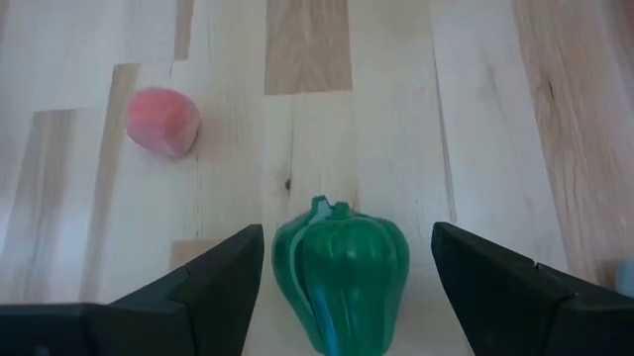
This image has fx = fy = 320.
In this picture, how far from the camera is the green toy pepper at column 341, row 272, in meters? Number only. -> 0.103
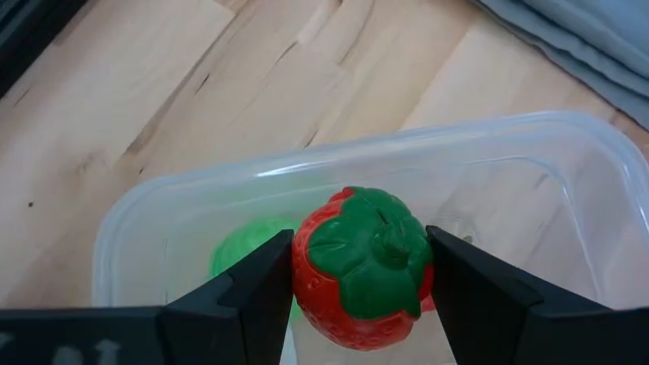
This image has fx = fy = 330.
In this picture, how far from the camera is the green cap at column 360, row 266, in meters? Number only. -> 0.083
